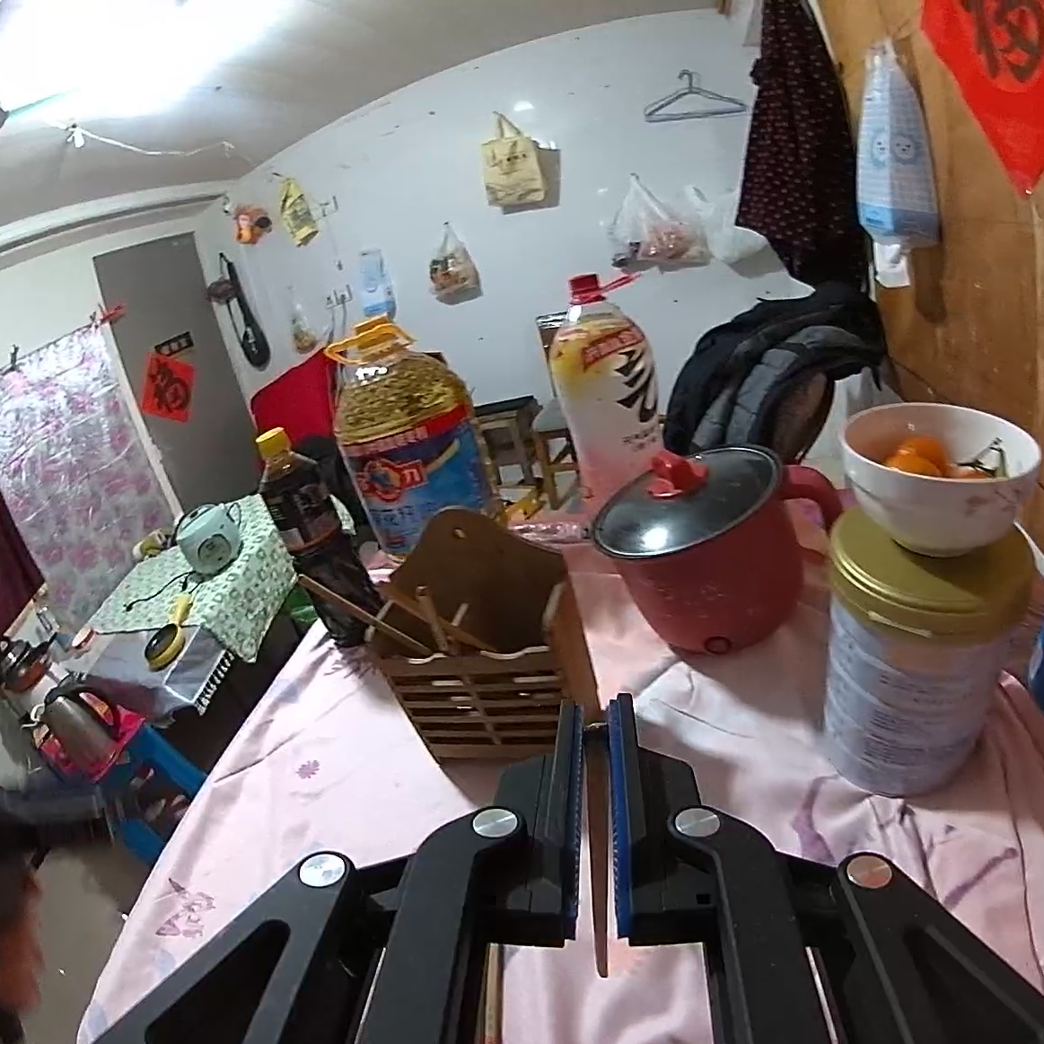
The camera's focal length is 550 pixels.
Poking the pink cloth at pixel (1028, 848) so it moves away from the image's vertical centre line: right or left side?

Left.

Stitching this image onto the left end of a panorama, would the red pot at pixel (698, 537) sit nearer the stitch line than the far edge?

Yes.

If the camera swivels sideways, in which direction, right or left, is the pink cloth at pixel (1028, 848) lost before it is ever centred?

Left.

